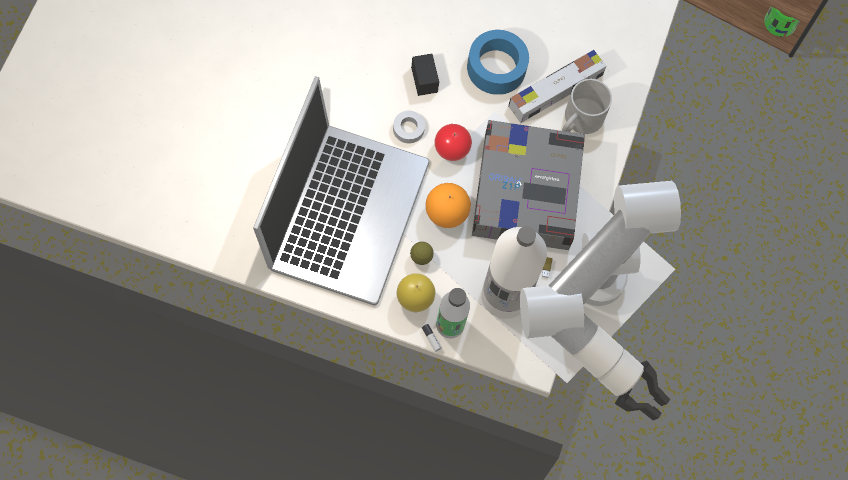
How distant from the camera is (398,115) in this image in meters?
2.747

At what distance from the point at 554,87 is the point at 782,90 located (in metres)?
1.158

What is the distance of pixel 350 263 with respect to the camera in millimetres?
2645

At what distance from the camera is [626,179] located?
3595mm

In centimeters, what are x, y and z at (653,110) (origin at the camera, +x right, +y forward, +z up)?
(57.7, 366.6, 32.6)

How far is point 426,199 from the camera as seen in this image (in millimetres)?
2661

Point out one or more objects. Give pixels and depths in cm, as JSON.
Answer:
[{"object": "bottle", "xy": [513, 270], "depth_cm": 241.4}, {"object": "laptop", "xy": [337, 206], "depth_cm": 268.1}]

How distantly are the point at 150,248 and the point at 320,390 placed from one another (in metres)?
0.661

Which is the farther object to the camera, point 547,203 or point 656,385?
point 547,203

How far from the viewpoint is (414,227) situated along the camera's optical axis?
268.9 centimetres

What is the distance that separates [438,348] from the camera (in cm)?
259.6

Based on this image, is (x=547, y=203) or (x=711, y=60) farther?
(x=711, y=60)

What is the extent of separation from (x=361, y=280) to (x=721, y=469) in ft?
3.817

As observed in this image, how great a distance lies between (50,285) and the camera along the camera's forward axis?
2104 millimetres

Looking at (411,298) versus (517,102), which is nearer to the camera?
(411,298)

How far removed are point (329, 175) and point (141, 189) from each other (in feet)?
1.136

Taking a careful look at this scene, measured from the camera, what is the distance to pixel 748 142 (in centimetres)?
365.1

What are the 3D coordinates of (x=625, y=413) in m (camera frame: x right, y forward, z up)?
(0.468, 3.384, -0.403)
